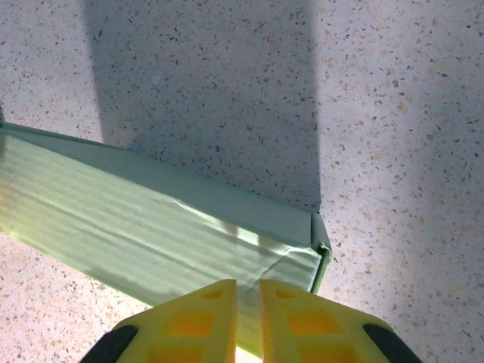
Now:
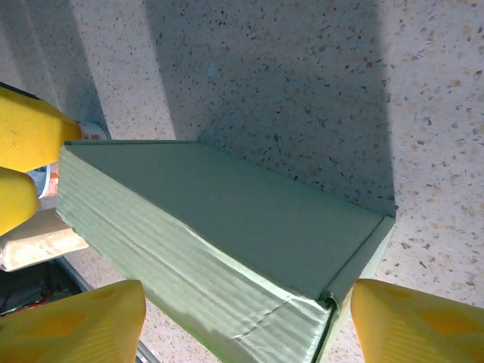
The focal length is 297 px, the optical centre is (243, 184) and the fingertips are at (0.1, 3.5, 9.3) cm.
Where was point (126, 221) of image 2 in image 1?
[94, 206]
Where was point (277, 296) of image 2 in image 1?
[275, 253]
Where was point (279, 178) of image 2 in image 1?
[220, 184]
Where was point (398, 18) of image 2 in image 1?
[325, 70]
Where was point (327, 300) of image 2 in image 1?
[317, 250]
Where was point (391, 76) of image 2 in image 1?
[318, 110]
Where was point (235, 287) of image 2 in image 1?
[233, 254]
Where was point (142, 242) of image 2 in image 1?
[116, 227]
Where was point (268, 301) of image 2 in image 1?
[266, 259]
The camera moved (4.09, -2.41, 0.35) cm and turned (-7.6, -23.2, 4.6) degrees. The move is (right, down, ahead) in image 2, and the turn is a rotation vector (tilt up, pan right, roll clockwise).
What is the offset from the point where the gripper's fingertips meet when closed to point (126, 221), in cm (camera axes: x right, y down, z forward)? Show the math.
In image 1: (94, 206)
Lens distortion: small
Corrected for the turn = (94, 206) rotated by (7.6, 23.2, -4.6) degrees = (226, 172)
Disparity in x = 226 - 126 = 100 px
Pixels from centre = 226 - 243 = -17 px
Depth = (focal length × move right - pixels from centre × move ahead) / disparity = (297 × 4.09 - (-17) × 0.35) / 100 = (1214.73 - (-5.95)) / 100 = 1220.68 / 100 = 12.2 cm
Right of the camera = (x - centre x) × depth / focal length = (126 - 243) × 12.2 / 297 = -4.8 cm
Down from the camera = (y - centre y) × depth / focal length = (221 - 184) × 12.2 / 297 = 1.5 cm
From the fingertips = (right, down, depth) - fingertips = (-4.8, 1.5, 12.2) - (0.1, 3.5, 9.3) = (-4.9, -2.0, 2.9) cm
Would the fingertips close on that exact spot? no
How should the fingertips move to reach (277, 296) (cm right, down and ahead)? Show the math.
In image 1: (275, 253)
Lens distortion: small
Corrected for the turn = (275, 253) rotated by (7.6, 23.2, -4.6) degrees = (412, 210)
Disparity in x = 412 - 277 = 135 px
Pixels from centre = 412 - 243 = 169 px
Depth = (focal length × move right - pixels from centre × move ahead) / disparity = (297 × 4.09 - 169 × 0.35) / 135 = (1214.73 - 59.15) / 135 = 1155.58 / 135 = 8.6 cm
Right of the camera = (x - centre x) × depth / focal length = (277 - 243) × 8.6 / 297 = 1.0 cm
Down from the camera = (y - centre y) × depth / focal length = (296 - 184) × 8.6 / 297 = 3.2 cm
From the fingertips = (right, down, depth) - fingertips = (1.0, 3.2, 8.6) - (0.1, 3.5, 9.3) = (0.9, -0.3, -0.7) cm
Would the fingertips close on that exact spot? yes
